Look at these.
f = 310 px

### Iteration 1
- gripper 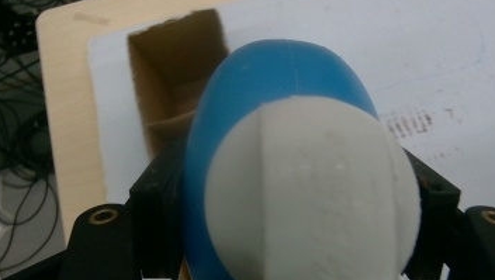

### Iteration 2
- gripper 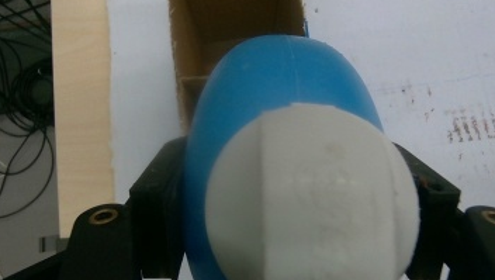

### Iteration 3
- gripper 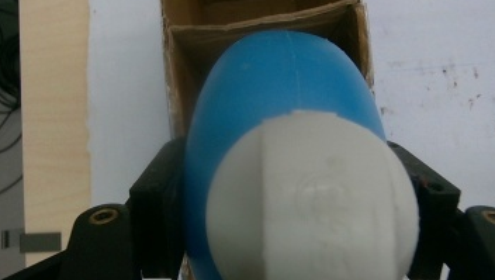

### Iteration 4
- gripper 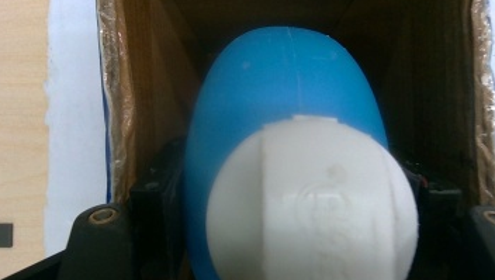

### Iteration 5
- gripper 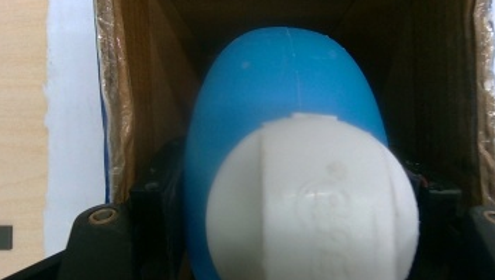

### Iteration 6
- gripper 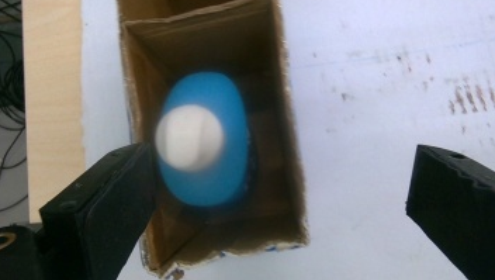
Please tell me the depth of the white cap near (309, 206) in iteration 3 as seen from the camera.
approx. 5.3 centimeters
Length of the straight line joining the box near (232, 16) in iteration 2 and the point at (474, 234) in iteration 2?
approx. 31.2 centimeters
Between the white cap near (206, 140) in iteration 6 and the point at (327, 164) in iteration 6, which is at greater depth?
the point at (327, 164) in iteration 6
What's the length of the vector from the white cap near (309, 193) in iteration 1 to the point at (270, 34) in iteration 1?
approx. 45.7 centimeters
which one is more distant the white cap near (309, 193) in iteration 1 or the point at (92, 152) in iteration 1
the point at (92, 152) in iteration 1
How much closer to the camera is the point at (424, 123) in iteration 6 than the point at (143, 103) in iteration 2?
7.0 centimeters
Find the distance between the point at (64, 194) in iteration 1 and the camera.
approx. 47.8 centimeters
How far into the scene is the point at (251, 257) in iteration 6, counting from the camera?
approx. 33.0 centimeters
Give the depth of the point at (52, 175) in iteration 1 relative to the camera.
approx. 115.0 centimeters
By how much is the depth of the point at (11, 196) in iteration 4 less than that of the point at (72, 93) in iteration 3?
7.1 centimeters
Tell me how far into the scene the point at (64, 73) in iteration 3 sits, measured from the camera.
approx. 34.0 centimeters
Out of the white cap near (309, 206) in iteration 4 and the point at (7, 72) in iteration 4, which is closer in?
the white cap near (309, 206) in iteration 4
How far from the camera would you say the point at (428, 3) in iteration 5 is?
approx. 9.5 centimeters
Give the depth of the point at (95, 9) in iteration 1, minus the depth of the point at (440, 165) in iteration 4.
44.6 centimeters
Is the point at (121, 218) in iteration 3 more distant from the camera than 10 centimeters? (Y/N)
N
